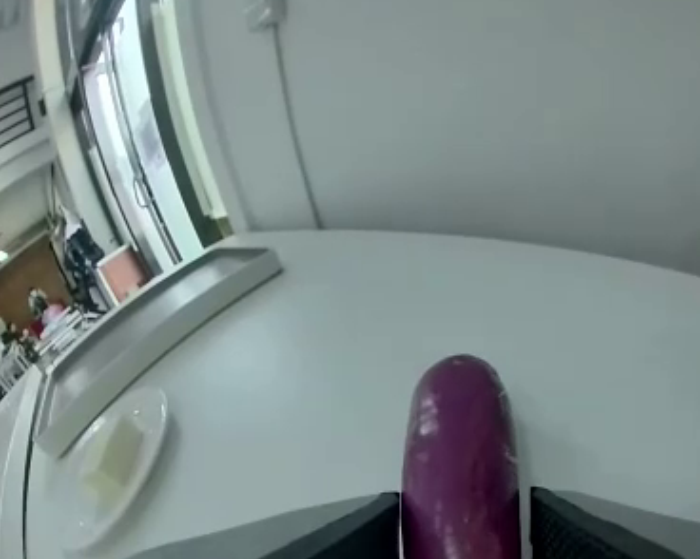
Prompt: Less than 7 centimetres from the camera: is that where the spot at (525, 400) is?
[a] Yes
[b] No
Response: b

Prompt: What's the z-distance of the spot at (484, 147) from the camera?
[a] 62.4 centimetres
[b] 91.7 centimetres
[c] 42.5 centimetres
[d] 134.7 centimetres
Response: c

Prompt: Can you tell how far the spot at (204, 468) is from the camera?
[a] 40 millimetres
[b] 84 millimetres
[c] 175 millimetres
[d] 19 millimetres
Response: c

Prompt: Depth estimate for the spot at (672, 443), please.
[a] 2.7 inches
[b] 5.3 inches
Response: a

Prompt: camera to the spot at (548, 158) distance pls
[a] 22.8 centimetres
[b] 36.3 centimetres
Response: b

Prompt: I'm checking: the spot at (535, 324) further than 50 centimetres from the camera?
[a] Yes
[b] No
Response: b

